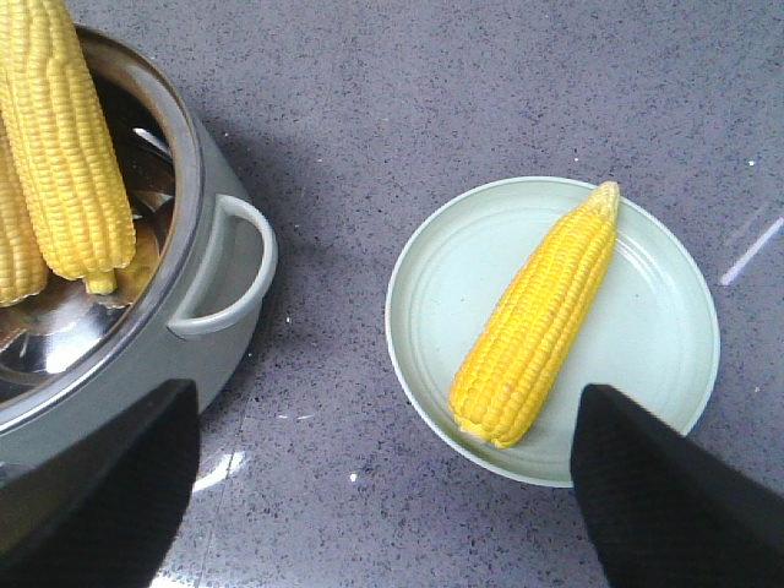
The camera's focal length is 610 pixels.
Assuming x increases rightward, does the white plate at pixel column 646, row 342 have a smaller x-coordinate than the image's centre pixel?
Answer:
no
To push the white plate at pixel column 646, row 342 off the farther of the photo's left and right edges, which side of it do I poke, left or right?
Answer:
right
